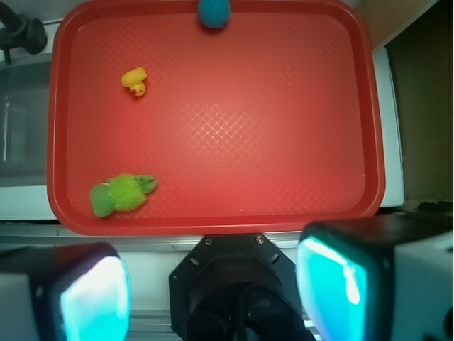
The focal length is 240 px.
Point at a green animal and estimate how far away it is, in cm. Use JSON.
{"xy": [121, 194], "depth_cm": 25.5}
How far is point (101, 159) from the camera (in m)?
0.28
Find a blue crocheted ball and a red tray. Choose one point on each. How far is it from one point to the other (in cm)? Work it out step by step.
Blue crocheted ball: pixel (213, 12), depth ≈ 27.9 cm
Red tray: pixel (283, 142), depth ≈ 29.3 cm
Gap across the image ≈ 18.2 cm
Depth gap = 29.3 - 27.9 = 1.4 cm
Total distance = √(gap across the image² + depth gap²) = √(18.2² + 1.4²) = 18.3 cm
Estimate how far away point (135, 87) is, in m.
0.28
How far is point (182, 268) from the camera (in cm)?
26.4
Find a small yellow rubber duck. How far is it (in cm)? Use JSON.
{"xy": [134, 81], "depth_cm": 28.0}
